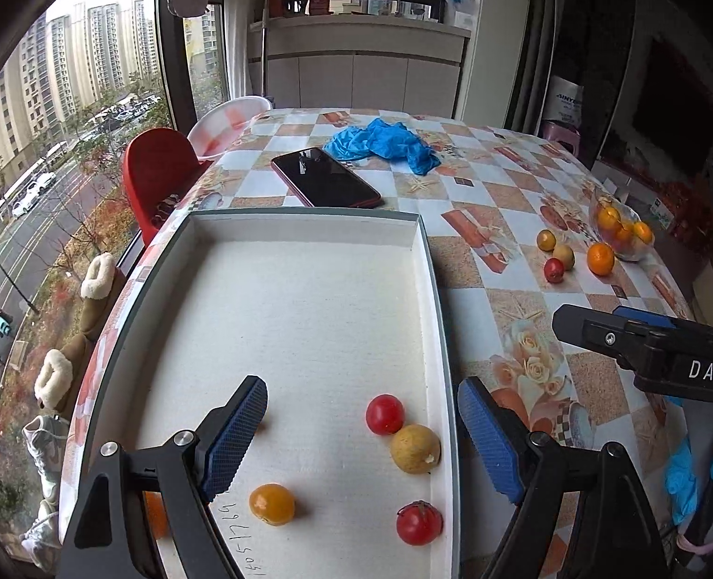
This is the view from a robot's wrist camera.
**Question:** In this photo, does the spot at pixel (432, 539) lie less than 6 cm from the point the shot was taken from?
**Answer:** no

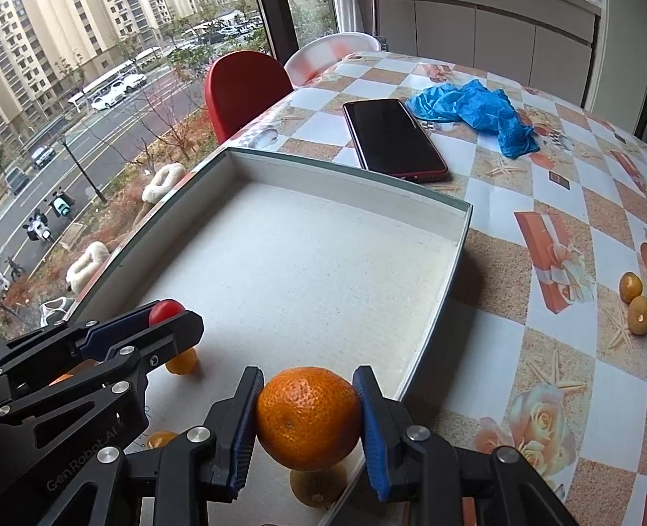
**Question:** In this photo, does the spot at pixel (468, 244) lie less than 15 cm from the point the shot was taken from?
**Answer:** no

